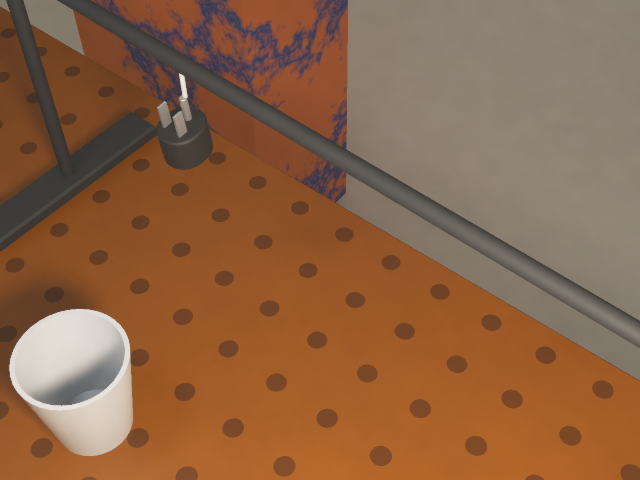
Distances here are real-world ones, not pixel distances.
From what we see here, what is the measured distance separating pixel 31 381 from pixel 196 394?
4.28 inches

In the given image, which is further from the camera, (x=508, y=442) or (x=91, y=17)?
(x=508, y=442)

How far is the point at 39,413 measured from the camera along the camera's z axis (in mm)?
563

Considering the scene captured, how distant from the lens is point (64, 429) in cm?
57.5

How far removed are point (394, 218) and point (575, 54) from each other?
677mm

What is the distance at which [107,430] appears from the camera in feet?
1.938

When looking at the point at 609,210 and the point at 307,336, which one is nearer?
the point at 307,336

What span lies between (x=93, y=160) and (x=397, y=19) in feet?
5.641

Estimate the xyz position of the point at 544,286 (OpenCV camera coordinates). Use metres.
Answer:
(0.101, 0.021, 0.436)

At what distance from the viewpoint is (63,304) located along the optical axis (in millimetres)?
689

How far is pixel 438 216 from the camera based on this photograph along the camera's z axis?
460 millimetres

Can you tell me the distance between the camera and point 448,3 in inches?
94.94

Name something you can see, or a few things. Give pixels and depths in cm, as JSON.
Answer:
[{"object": "cup", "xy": [75, 374], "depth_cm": 62.5}]

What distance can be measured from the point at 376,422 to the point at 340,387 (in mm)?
35

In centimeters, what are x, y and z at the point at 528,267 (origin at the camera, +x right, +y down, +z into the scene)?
(9.4, 1.2, 43.9)

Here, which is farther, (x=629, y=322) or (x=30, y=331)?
(x=30, y=331)

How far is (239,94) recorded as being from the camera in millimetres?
515

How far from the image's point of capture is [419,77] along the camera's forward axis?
2.236 metres
